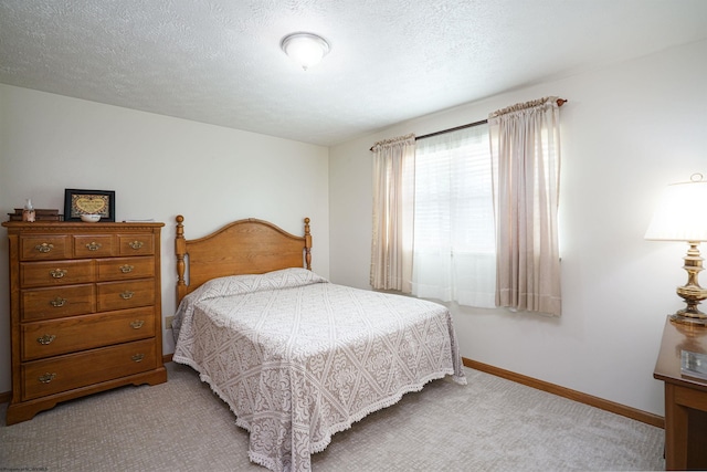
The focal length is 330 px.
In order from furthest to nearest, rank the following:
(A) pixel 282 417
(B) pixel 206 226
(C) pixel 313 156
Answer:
(C) pixel 313 156
(B) pixel 206 226
(A) pixel 282 417

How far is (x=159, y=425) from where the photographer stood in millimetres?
2148

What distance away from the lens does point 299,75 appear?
95.0 inches

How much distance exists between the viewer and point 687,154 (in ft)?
6.60

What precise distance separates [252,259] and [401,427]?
2372 mm

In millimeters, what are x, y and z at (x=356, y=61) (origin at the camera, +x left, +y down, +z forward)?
(-19, -1172, 2221)

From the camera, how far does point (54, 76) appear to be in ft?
7.85

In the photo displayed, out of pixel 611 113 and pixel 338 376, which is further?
pixel 611 113

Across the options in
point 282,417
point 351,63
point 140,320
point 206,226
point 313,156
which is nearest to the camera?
point 282,417

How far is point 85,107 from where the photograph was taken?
9.25 feet

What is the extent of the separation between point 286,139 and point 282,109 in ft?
3.36

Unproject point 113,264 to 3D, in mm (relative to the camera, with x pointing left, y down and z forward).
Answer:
(1854, 222, 2553)

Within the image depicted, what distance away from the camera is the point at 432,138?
129 inches

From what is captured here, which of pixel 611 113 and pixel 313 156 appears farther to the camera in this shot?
pixel 313 156

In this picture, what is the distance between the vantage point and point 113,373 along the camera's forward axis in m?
2.54

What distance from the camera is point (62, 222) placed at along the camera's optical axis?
231cm

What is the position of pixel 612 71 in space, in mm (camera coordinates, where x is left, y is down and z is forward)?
(-1789, -1137, 2285)

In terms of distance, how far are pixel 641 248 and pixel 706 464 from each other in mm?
1236

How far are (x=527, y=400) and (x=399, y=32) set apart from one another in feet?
8.70

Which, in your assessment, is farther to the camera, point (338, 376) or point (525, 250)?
point (525, 250)

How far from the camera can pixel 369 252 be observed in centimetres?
400

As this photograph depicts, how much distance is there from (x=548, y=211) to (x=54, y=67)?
3.65 m

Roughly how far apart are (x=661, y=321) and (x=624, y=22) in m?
1.80
